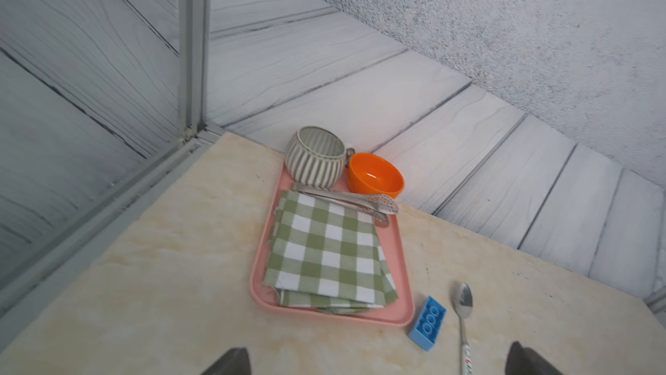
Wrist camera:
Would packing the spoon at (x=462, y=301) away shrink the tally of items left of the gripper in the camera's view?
no
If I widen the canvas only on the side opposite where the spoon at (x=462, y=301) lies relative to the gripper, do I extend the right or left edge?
left
